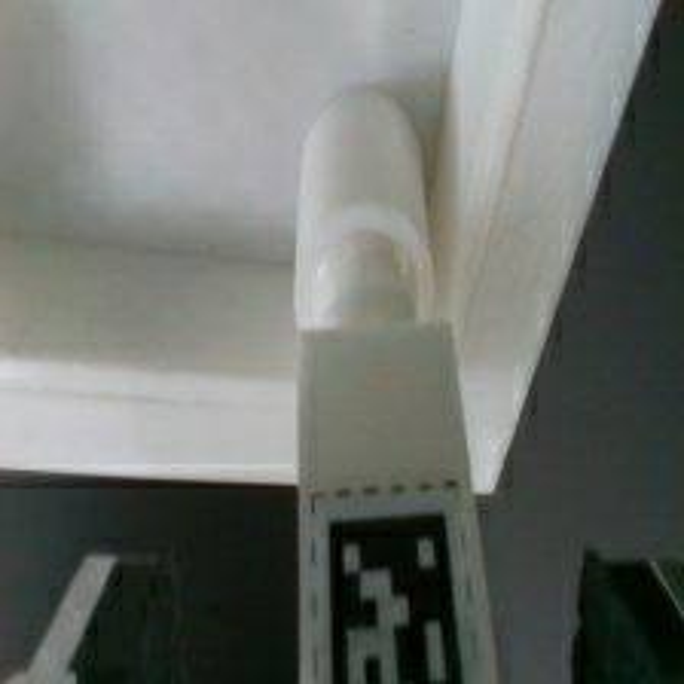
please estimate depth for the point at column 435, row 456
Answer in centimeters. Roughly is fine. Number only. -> 9
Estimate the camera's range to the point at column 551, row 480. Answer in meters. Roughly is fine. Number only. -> 0.20
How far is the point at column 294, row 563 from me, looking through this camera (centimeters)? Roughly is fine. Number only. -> 22
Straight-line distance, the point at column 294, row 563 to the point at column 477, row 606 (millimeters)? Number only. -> 156
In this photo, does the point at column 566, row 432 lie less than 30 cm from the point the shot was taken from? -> Yes.
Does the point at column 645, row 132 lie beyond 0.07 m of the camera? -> Yes.
